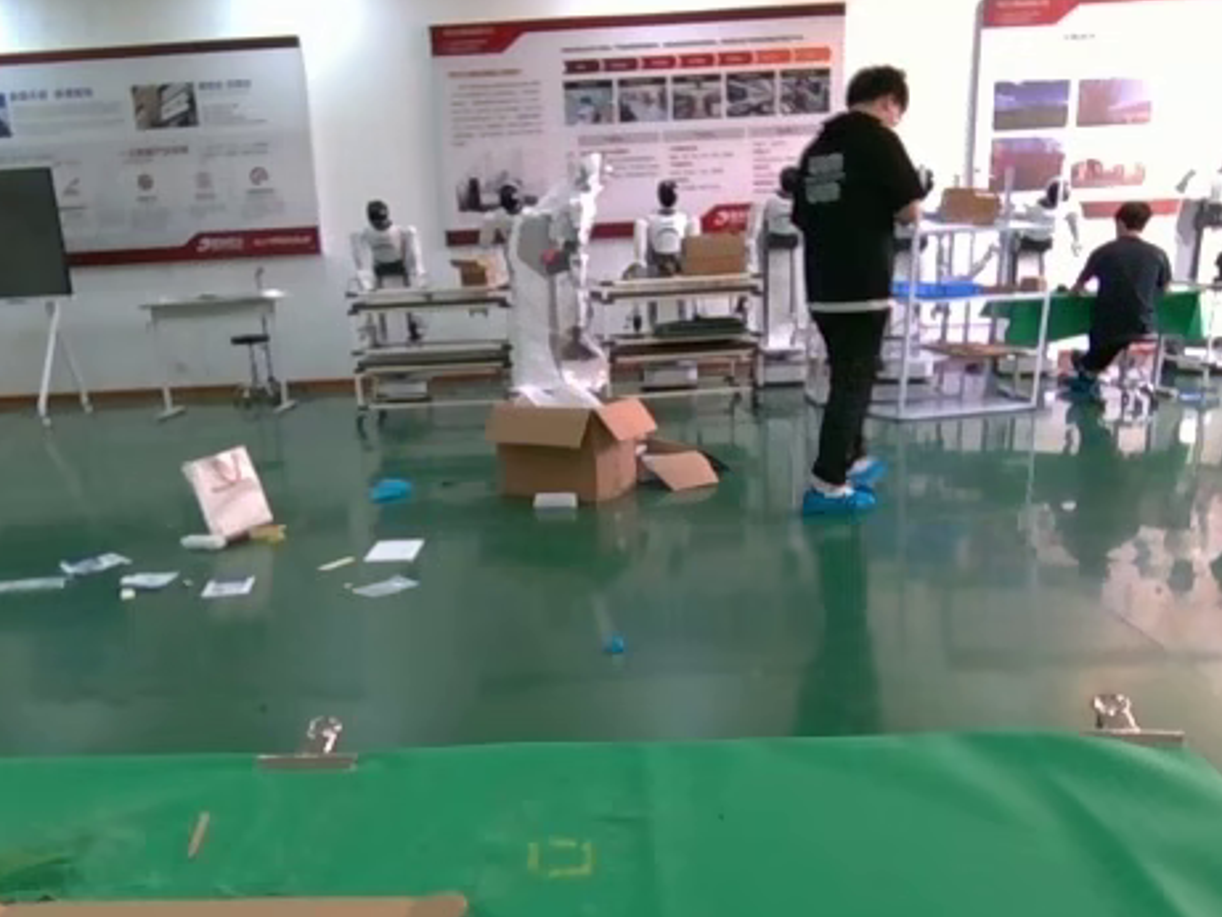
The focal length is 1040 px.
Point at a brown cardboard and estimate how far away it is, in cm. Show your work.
Pixel: (555, 449)
Edge pixels: (500, 453), (635, 450)
Size in pixels = sqrt((635 - 500)**2 + (453 - 450)**2) = 135 px
Actual size ~ 58.2 cm
Distance from the camera = focal length * actual size / size in pixels = 1040 * 58.2 / 135 = 448.4 cm
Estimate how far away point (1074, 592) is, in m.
3.509
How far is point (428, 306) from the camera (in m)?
6.615
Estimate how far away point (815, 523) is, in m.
4.328
